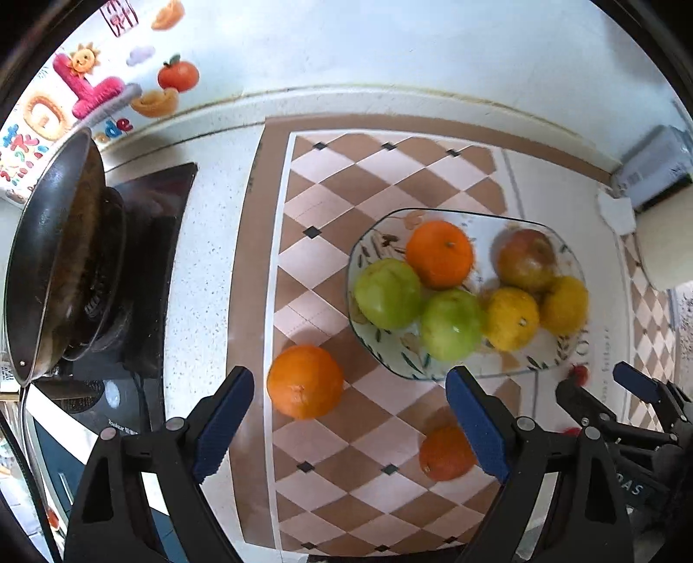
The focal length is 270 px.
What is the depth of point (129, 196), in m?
0.28
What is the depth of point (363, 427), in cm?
23.0
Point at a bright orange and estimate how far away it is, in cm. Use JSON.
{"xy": [304, 380], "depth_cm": 19.3}
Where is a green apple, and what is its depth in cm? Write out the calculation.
Pixel: (388, 288)
Edges: (373, 262), (405, 326)
Apparent span = √((405 − 373)² + (326 − 262)²) = 72 px
Real span ≈ 5.5 cm
Distance from the camera = focal length × real span / apparent span = 270 × 5.5 / 72 = 20.6 cm
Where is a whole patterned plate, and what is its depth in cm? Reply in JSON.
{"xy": [400, 351], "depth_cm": 22.8}
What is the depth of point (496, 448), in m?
0.06
